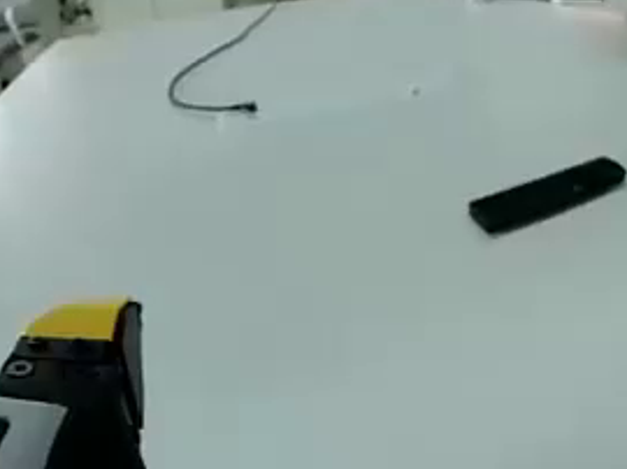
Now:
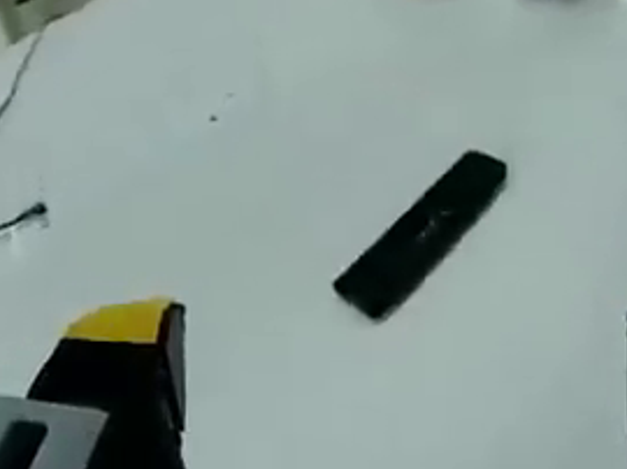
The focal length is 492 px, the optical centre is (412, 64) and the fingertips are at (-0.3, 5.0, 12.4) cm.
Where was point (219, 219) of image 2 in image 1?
[395, 151]
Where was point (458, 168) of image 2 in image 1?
[592, 164]
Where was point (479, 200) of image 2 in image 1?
[598, 189]
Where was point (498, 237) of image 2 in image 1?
[603, 216]
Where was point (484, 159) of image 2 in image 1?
[612, 164]
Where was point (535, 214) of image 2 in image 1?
out of view
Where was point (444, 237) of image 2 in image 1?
[563, 203]
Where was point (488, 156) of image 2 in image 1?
[616, 163]
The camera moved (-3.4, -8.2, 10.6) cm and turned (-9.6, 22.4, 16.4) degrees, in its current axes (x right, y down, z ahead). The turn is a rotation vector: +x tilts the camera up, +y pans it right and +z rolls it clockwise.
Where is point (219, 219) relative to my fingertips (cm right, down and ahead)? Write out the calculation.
Same point in image 1: (395, 151)
Lens distortion: too large to triangulate
Estimated depth ≈ 34.0 cm
Right of the camera ≈ -14.7 cm
Down from the camera ≈ 11.7 cm
From the fingertips = (right, down, depth) - fingertips = (-14.7, 11.7, 34.0) - (-0.3, 5.0, 12.4) = (-14.4, 6.7, 21.6) cm
Between the fingers? no
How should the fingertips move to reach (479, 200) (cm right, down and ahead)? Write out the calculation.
Same point in image 1: (598, 189)
Lens distortion: noticeable, but triangulation still works here
Corrected for the turn = (598, 189) rotated by (9.6, -22.4, -16.4) degrees = (411, 73)
Parallax in y = 73 - 200 = -127 px
Pixels from centre = 73 - 64 = 9 px
Depth = (focal length · move down - pixels from centre · move ahead) / parallax = (492 · (-8.2) - 9 · 10.6) / (-127) = (-4034.4 - 95.4) / (-127) = -4129.8 / (-127) = 32.5 cm
Right of the camera ≈ 4.5 cm
Down from the camera ≈ 9.3 cm
From the fingertips = (right, down, depth) - fingertips = (4.5, 9.3, 32.5) - (-0.3, 5.0, 12.4) = (4.8, 4.3, 20.1) cm
Between the fingers? no
